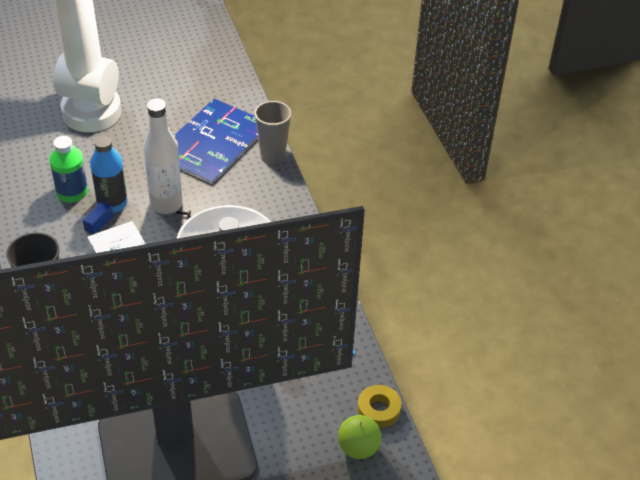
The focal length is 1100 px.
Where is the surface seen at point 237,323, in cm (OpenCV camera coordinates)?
(-11.1, 11.2, 147.2)

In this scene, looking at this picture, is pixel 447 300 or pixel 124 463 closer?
pixel 124 463

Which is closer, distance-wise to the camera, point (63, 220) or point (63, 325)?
point (63, 325)

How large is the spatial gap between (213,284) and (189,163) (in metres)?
0.703

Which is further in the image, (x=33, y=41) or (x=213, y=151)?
(x=33, y=41)

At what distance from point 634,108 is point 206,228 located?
2153 millimetres

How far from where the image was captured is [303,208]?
2010 mm

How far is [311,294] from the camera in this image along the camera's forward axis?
1.471m

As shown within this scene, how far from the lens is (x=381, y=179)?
337.3 centimetres

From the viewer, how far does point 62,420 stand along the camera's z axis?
59.90 inches

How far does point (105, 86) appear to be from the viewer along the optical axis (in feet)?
6.840

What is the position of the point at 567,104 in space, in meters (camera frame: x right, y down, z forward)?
(0.824, -0.451, 3.648)

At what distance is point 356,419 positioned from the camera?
5.338 feet

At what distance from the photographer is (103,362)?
4.774 ft

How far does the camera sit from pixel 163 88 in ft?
7.333

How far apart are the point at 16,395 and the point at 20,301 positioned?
0.187 m

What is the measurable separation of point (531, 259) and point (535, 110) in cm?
67.7
